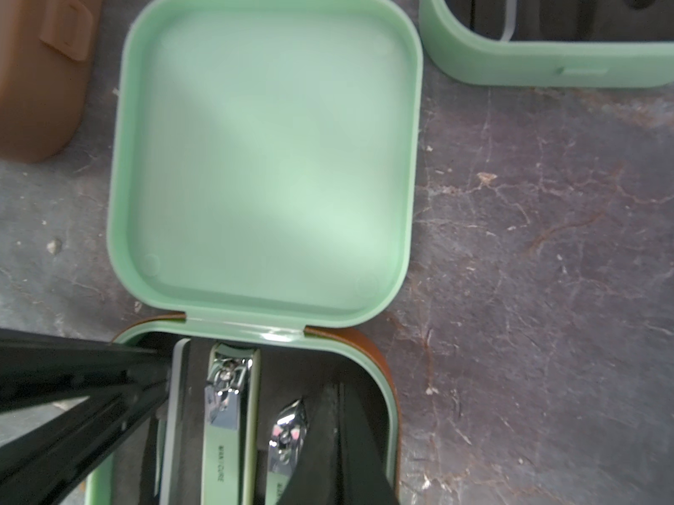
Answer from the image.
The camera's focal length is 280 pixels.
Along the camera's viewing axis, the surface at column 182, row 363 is 11 centimetres out.
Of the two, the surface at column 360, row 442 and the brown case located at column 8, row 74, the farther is the brown case located at column 8, row 74.
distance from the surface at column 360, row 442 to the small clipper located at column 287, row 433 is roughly 4 centimetres
